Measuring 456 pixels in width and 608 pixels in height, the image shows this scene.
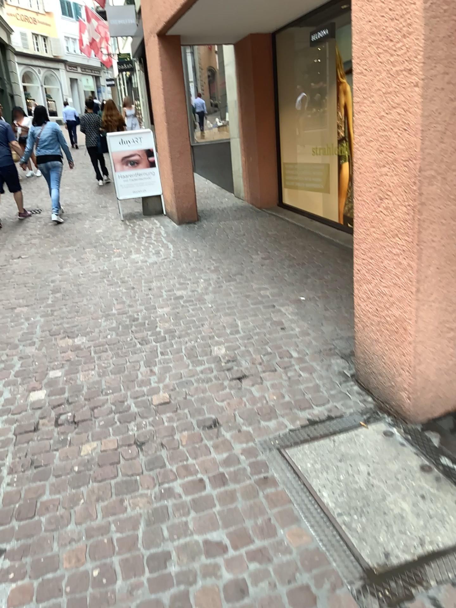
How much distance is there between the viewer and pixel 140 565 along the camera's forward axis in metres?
1.80

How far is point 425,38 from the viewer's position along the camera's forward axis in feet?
6.61

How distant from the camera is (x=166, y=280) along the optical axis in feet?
14.8

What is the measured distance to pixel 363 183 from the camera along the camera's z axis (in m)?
2.39

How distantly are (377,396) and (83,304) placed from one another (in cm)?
254

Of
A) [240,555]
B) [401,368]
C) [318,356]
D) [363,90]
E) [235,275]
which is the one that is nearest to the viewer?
[240,555]

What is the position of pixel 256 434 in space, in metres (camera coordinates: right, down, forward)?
(0.14, 0.67, 2.45)

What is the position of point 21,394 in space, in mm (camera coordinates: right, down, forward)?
(-1203, 567, 2955)

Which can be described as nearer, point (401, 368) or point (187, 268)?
point (401, 368)

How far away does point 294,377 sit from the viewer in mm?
2906

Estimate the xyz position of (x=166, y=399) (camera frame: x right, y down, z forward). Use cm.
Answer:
(-34, 56, 281)

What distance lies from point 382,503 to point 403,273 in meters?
1.01

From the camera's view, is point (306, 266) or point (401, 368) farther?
point (306, 266)

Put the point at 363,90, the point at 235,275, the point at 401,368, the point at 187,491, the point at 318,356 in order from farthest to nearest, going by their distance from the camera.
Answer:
the point at 235,275
the point at 318,356
the point at 401,368
the point at 363,90
the point at 187,491

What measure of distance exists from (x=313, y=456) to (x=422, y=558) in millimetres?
636

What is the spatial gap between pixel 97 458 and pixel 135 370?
2.66 feet

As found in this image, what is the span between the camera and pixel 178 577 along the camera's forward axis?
1.74 metres

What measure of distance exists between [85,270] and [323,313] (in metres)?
2.47

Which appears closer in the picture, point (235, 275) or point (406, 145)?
point (406, 145)

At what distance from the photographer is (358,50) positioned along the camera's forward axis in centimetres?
232

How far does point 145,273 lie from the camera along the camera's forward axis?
4742mm

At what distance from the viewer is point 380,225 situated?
2.39 meters

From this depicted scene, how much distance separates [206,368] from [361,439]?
1.06m
